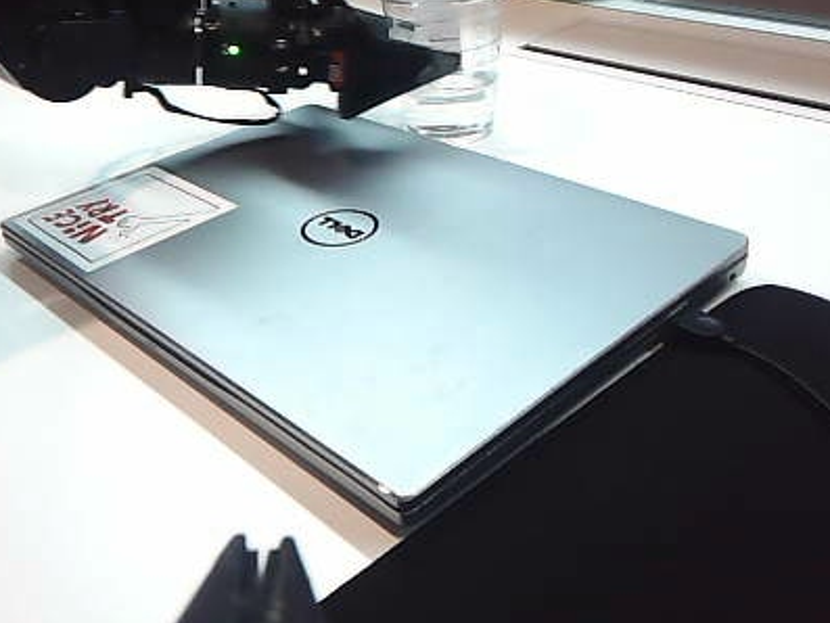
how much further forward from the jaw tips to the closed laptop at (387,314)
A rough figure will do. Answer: Roughly 10 inches.
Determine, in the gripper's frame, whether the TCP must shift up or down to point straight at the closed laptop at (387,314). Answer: Down.
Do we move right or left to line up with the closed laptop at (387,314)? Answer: Right.
